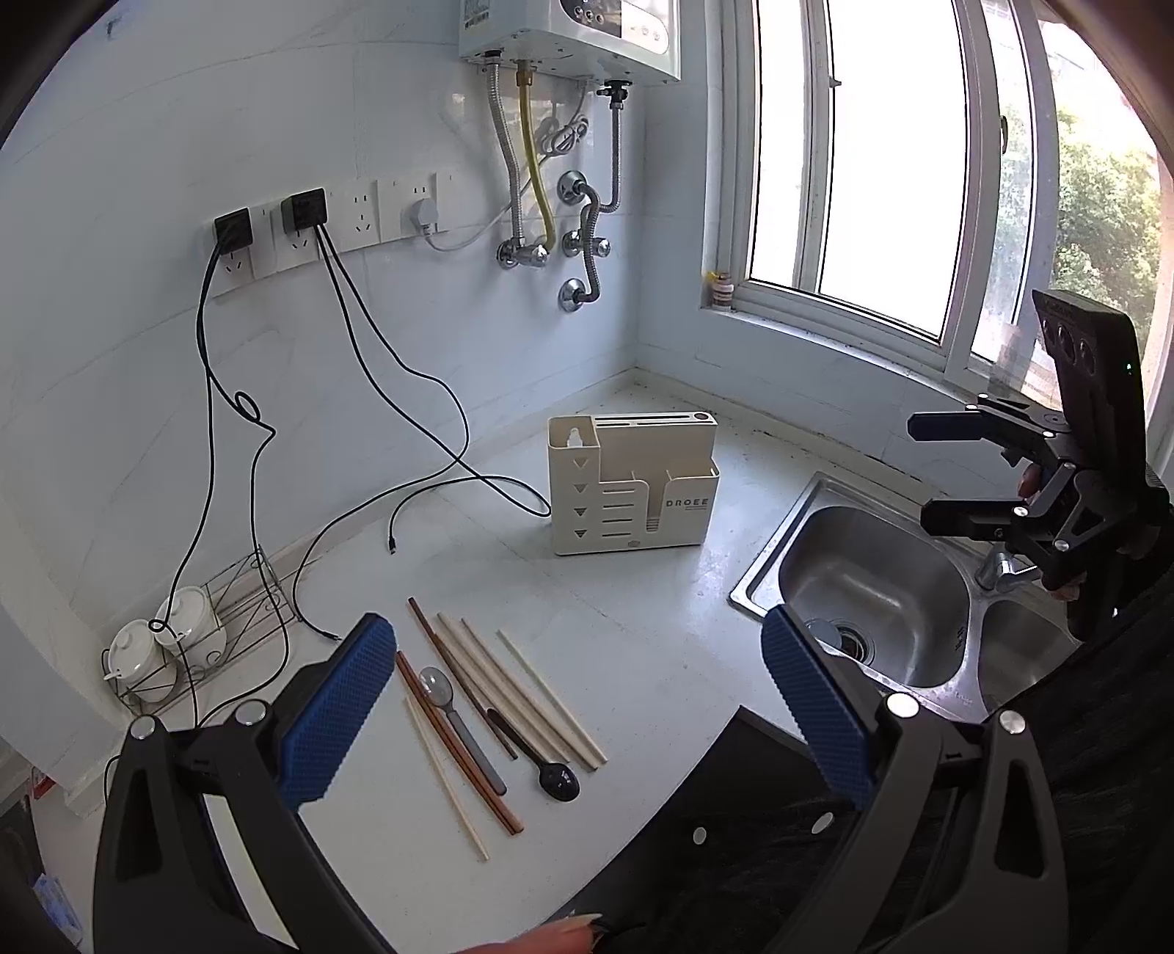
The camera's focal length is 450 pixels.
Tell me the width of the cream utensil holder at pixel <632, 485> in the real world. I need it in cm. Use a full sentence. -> The breadth of the cream utensil holder at pixel <632, 485> is about 20.7 centimeters.
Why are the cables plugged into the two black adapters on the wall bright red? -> They aren't red; the cables running from those adapters are black.
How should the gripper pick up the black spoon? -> Grasp it gently around the middle of its handle and lift it clear of the sticks beside it.
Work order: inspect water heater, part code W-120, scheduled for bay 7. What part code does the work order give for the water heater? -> The work order gives the part code W-120.
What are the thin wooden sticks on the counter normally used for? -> Picking up food
